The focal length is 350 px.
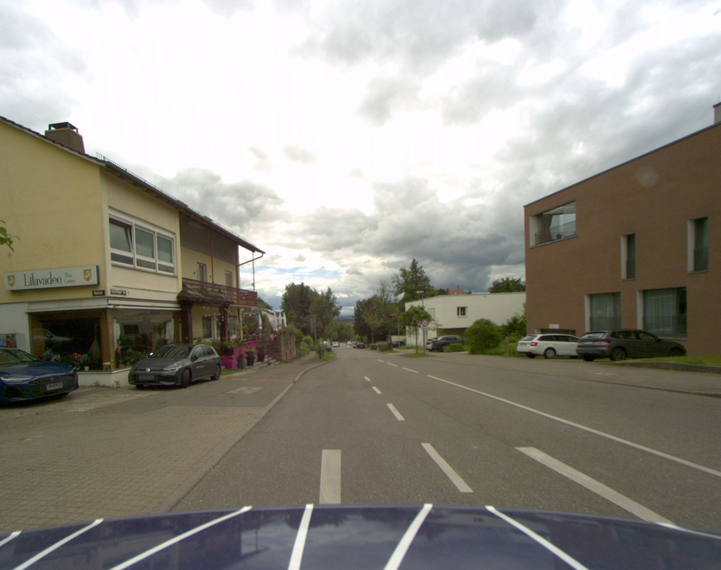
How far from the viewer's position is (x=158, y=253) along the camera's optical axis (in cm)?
1359

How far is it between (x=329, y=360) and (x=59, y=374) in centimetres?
1958

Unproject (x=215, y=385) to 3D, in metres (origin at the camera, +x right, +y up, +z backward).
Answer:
(-5.47, -3.72, -12.12)

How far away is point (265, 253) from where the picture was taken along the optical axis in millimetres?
25233

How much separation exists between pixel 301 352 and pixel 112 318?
29559 millimetres

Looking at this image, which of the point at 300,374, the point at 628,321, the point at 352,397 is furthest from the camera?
the point at 628,321

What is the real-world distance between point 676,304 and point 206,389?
925 inches

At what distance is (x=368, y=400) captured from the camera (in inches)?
349

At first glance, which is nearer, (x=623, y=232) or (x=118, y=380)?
(x=118, y=380)

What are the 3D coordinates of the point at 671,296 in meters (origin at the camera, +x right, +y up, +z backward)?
(16.02, -0.82, -21.20)

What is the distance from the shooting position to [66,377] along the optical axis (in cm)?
790

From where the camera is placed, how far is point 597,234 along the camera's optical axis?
24.6 meters

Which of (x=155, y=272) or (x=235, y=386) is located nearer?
(x=235, y=386)

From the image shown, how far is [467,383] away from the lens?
12.1 m

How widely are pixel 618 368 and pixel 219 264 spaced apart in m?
21.0

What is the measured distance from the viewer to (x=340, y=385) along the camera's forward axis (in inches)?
479

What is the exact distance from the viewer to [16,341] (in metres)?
9.89

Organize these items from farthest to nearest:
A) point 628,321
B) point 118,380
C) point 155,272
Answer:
1. point 628,321
2. point 155,272
3. point 118,380

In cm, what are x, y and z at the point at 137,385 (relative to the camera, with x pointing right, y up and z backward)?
(-684, -301, -953)

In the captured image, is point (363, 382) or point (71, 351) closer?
point (363, 382)

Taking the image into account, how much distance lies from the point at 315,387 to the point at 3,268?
36.8 ft

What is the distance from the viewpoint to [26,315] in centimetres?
1012

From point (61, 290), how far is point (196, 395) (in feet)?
18.6
